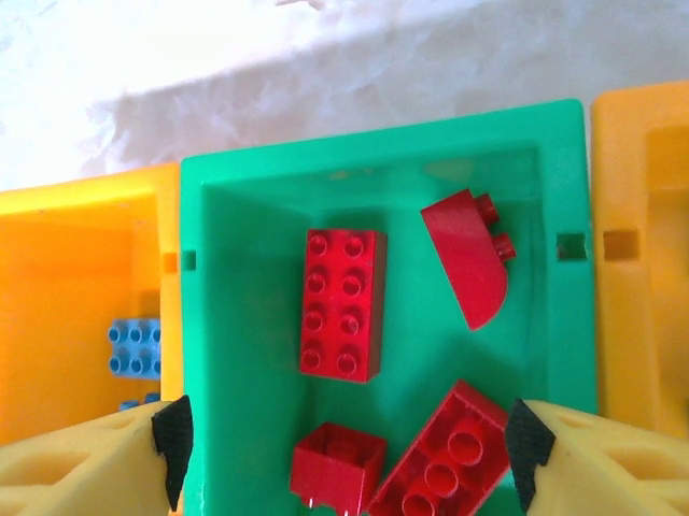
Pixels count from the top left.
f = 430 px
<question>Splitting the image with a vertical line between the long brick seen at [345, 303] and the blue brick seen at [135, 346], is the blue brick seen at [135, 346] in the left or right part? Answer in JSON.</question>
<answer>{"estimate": "left"}</answer>
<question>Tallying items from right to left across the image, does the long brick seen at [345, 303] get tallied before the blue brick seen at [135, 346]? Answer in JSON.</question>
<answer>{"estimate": "yes"}</answer>
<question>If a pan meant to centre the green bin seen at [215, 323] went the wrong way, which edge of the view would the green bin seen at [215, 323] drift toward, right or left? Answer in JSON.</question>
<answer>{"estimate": "left"}</answer>
